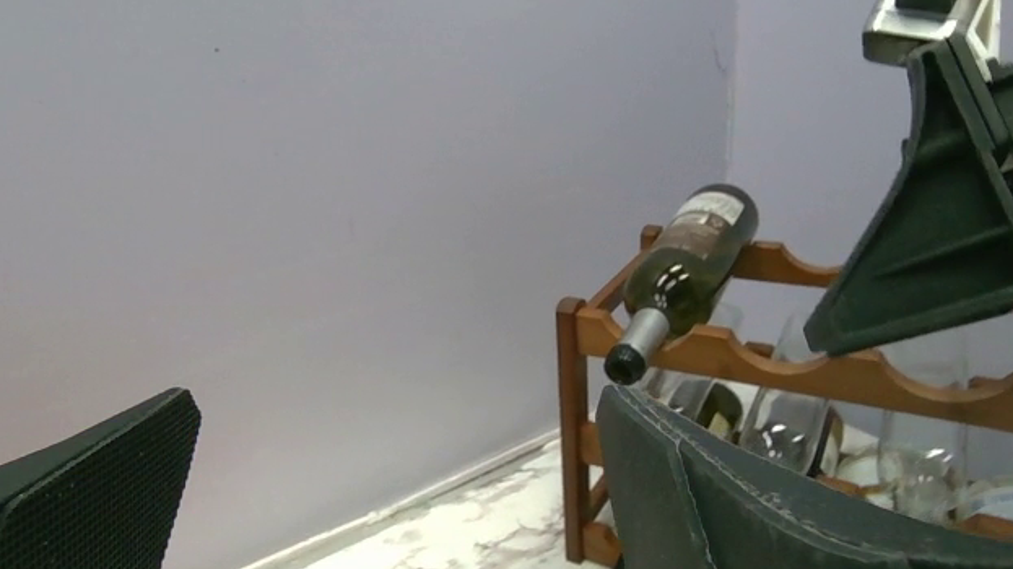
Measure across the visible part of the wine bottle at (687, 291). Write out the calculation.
True size ~ 6.9 cm
Edge pixels: (641, 262), (713, 308)
Apparent size = sqrt((713 - 641)**2 + (308 - 262)**2) = 85 px
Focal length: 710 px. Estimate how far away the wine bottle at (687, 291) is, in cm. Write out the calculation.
Depth = focal length * true size / apparent size = 710 * 6.9 / 85 = 57.6 cm
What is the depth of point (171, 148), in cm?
55.9
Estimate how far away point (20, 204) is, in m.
0.52
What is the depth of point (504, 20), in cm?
67.6
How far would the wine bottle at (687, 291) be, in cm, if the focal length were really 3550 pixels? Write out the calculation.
Depth = focal length * true size / apparent size = 3550 * 6.9 / 85 = 288.2 cm
